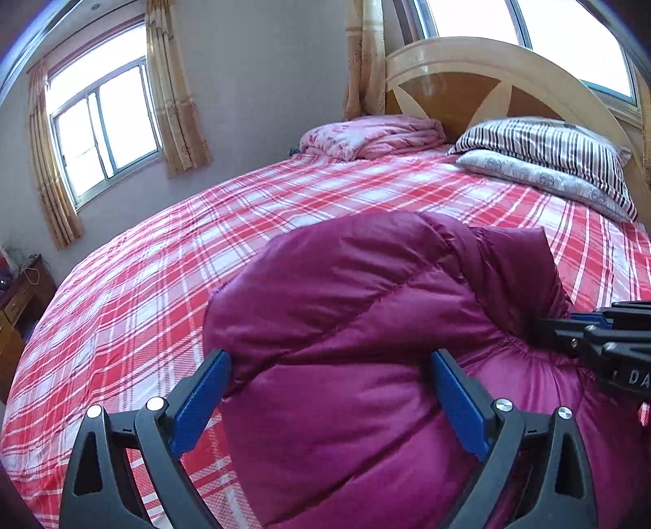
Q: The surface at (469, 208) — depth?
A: Close to 37.8 centimetres.
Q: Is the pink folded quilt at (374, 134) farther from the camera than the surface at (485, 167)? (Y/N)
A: Y
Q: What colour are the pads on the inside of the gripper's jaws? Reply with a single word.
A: Blue
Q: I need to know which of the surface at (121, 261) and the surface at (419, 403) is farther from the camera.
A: The surface at (121, 261) is the farther one.
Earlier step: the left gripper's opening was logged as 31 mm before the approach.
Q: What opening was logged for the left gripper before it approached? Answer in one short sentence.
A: The left gripper's opening was logged as 31 mm.
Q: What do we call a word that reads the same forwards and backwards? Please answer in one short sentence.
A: A word that reads the same in both directions is called a palindrome.
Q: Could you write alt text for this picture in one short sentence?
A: Robot grippers reach towards a puffy purple item beside a bed with checked bedding in a bright bedroom.
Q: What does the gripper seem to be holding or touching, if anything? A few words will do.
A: A puffy purple padded item
